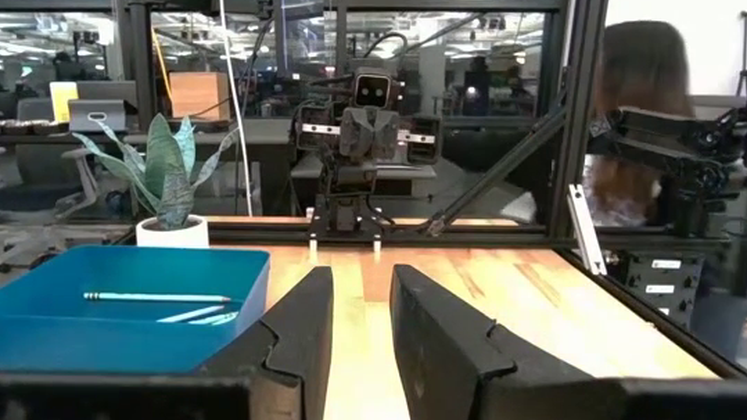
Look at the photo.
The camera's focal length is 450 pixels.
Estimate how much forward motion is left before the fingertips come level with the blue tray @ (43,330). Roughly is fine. The blue tray @ (43,330): 9 in.
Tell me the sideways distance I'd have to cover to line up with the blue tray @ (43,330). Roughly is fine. Around 10 in left.
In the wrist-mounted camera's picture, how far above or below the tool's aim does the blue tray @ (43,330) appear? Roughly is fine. Looks like 7 in down.
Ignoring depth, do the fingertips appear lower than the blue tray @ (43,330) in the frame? No.
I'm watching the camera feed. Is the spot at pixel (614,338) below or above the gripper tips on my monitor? In the 2D image, the spot at pixel (614,338) is below the gripper tips.
